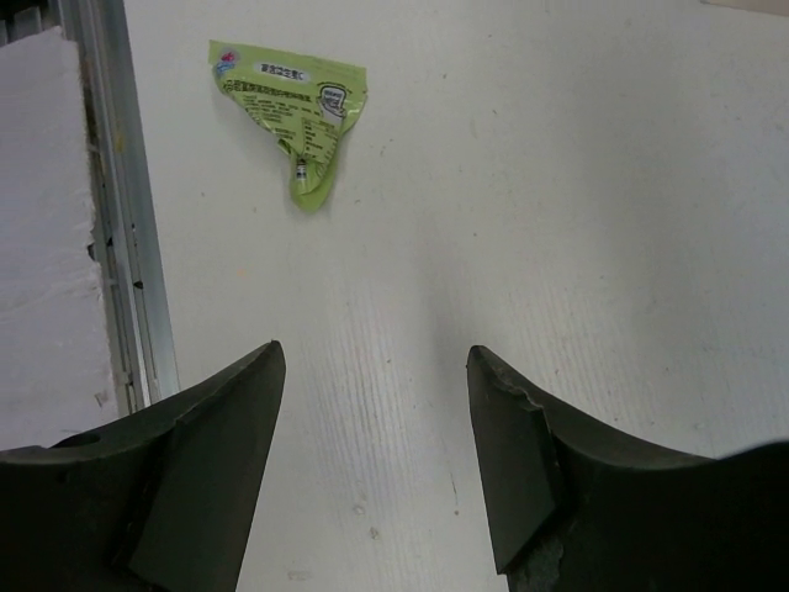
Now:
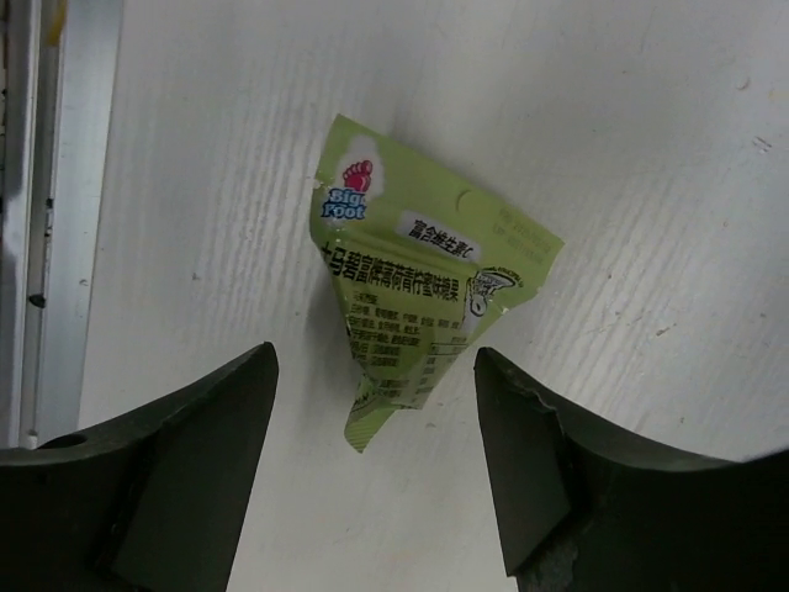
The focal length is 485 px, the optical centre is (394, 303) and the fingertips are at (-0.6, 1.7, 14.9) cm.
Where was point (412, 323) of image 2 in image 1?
[283, 106]
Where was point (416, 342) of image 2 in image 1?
[290, 114]
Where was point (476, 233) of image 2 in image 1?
[301, 67]
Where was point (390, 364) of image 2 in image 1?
[277, 122]
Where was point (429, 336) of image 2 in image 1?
[299, 113]
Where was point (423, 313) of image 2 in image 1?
[288, 103]
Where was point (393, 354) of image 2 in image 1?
[277, 117]
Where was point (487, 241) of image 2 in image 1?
[311, 70]
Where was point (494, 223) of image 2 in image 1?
[312, 64]
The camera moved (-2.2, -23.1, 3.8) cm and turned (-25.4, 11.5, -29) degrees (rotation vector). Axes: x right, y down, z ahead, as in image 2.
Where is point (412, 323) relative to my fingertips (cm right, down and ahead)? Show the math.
Match in image 1: (283, 106)
Lens distortion: small
With the camera's turn undone = (283, 106) rotated by (25.4, -11.5, 29) degrees = (346, -324)
Shift in y = -324 − 323 = -647 px
Pixels from centre = -324 − 303 = -627 px
Depth = (focal length × move down − pixels from centre × move ahead) / shift = (485 × (-23.1) − (-627) × 3.8) / (-647) = (-11203.5 − (-2382.6)) / (-647) = -8820.9 / (-647) = 13.6 cm
Right of the camera = (x − centre x) × depth / focal length = (412 − 394) × 13.6 / 485 = 0.5 cm
Down from the camera = (y − centre y) × depth / focal length = (323 − 303) × 13.6 / 485 = 0.6 cm
Offset = (right, down, depth) − fingertips = (0.5, 0.6, 13.6) − (-0.6, 1.7, 14.9) = (1.1, -1.1, -1.3) cm
Between the fingers? maybe
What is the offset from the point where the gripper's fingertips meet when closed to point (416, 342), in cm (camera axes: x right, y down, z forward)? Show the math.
Match in image 1: (290, 114)
Lens distortion: small
With the camera's turn undone = (290, 114) rotated by (25.4, -11.5, 29) degrees = (349, -301)
Shift in y = -301 − 342 = -643 px
Pixels from centre = -301 − 303 = -604 px
Depth = (focal length × move down − pixels from centre × move ahead) / shift = (485 × (-23.1) − (-604) × 3.8) / (-643) = (-11203.5 − (-2295.2)) / (-643) = -8908.3 / (-643) = 13.9 cm
Right of the camera = (x − centre x) × depth / focal length = (416 − 394) × 13.9 / 485 = 0.6 cm
Down from the camera = (y − centre y) × depth / focal length = (342 − 303) × 13.9 / 485 = 1.1 cm
Offset = (right, down, depth) − fingertips = (0.6, 1.1, 13.9) − (-0.6, 1.7, 14.9) = (1.2, -0.6, -1.0) cm
Between the fingers? maybe
